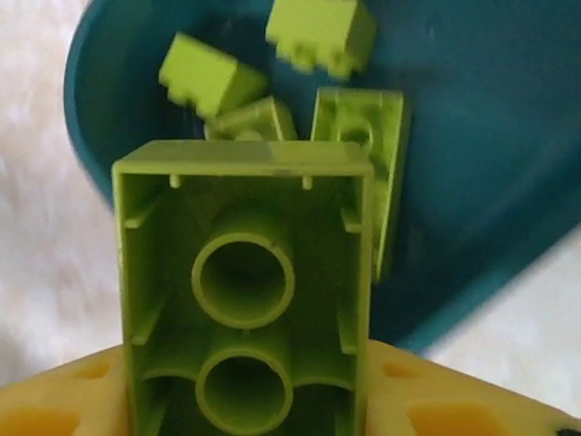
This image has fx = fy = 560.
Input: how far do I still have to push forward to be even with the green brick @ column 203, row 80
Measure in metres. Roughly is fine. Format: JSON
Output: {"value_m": 0.14}
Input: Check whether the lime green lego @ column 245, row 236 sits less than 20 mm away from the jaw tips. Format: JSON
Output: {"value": false}
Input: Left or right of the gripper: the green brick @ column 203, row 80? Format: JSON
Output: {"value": "left"}
